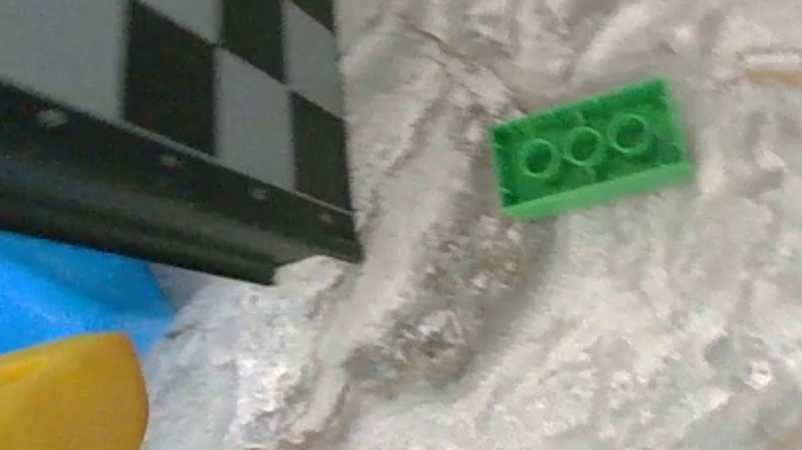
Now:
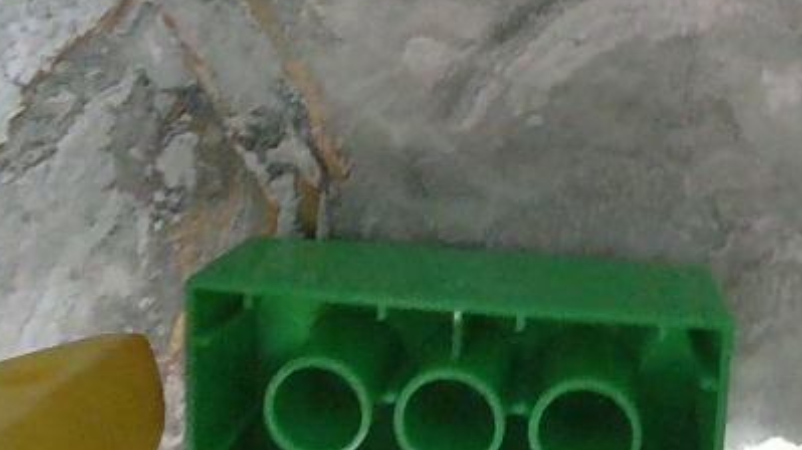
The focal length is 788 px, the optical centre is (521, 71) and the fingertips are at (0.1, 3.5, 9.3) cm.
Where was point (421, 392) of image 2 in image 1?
[574, 144]
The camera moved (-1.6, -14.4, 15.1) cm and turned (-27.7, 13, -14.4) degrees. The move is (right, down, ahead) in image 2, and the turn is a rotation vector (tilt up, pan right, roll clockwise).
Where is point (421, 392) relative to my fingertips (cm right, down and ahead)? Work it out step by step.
Match in image 1: (574, 144)
Lens distortion: small
Corrected for the turn = (574, 144) rotated by (27.7, -13, 14.4) degrees = (420, -265)
Disparity in y = -265 - 392 = -657 px
Pixels from centre = -265 - 71 = -336 px
Depth = (focal length × move down - pixels from centre × move ahead) / disparity = (788 × (-14.4) - (-336) × 15.1) / (-657) = (-11347.2 - (-5073.6)) / (-657) = -6273.6 / (-657) = 9.5 cm
Right of the camera = (x - centre x) × depth / focal length = (421 - 521) × 9.5 / 788 = -1.2 cm
Down from the camera = (y - centre y) × depth / focal length = (392 - 71) × 9.5 / 788 = 3.9 cm
From the fingertips = (right, down, depth) - fingertips = (-1.2, 3.9, 9.5) - (0.1, 3.5, 9.3) = (-1.3, 0.4, 0.2) cm
Between the fingers? yes
